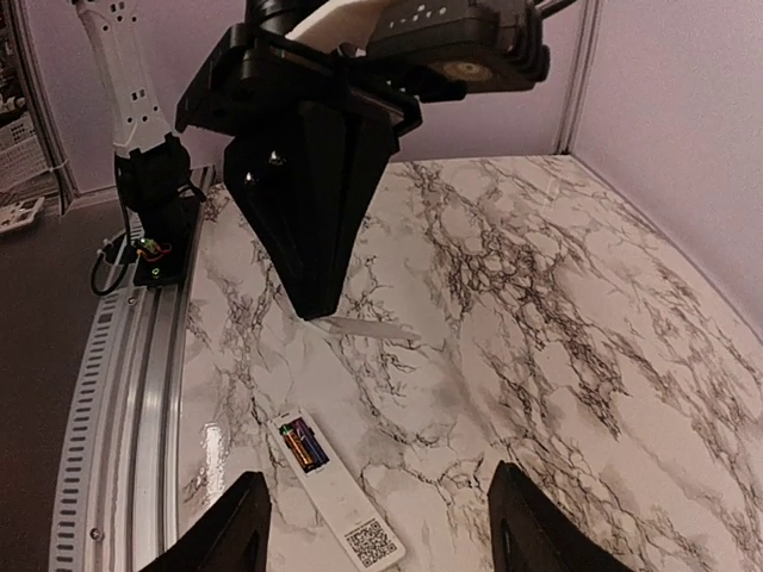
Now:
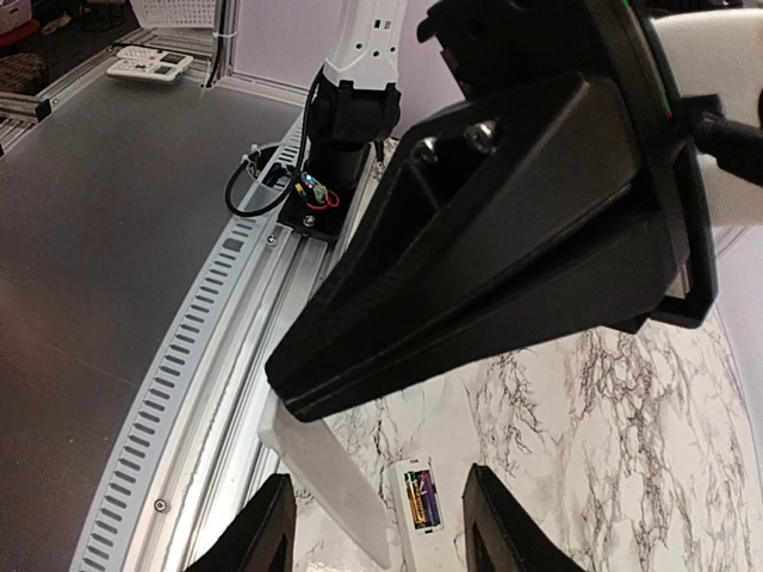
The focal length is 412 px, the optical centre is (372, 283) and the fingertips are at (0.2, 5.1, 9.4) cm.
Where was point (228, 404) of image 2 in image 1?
[127, 436]
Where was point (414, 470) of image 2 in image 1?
[287, 422]
